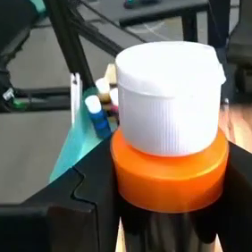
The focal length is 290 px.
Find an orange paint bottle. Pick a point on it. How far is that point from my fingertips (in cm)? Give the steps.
Where the fingertips would meet: at (167, 141), depth: about 10.9 cm
Orange paint bottle: at (167, 164), depth: about 7.2 cm
Ahead = object depth - fingertip depth = 7.2 - 10.9 = -3.7 cm
Right of the fingertips: about -0.3 cm
Down from the fingertips: about 0.0 cm
Total distance = sqrt(ahead^2 + right^2 + down^2) = sqrt((-3.7)^2 + (-0.3)^2 + 0.0^2) = 3.7 cm
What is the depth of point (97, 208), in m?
0.061
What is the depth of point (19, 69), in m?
2.633
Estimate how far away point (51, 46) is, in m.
2.864
